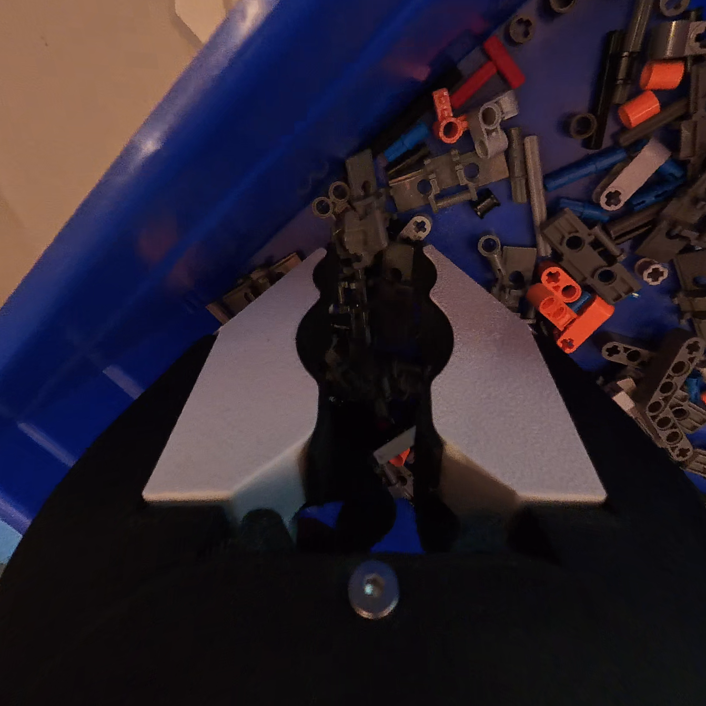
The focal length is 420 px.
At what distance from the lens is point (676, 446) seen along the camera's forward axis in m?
0.153

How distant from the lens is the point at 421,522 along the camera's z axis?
204mm

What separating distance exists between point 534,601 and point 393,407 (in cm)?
11.6

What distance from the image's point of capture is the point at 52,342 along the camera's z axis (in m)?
0.079

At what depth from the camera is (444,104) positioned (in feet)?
0.368

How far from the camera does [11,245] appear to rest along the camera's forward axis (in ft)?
0.697

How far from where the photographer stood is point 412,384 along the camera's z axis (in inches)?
6.25

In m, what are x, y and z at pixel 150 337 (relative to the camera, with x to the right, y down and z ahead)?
(-0.066, -0.007, 0.144)

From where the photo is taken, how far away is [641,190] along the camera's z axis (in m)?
0.123

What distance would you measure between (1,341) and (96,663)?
0.157 ft

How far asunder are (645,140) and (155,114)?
5.40 inches

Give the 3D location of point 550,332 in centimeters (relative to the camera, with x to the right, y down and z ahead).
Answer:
(7.3, -0.9, 15.1)

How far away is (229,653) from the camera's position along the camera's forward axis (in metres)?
0.050

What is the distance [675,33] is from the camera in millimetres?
93

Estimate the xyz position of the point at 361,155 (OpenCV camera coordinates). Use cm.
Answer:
(0.3, -6.0, 12.0)
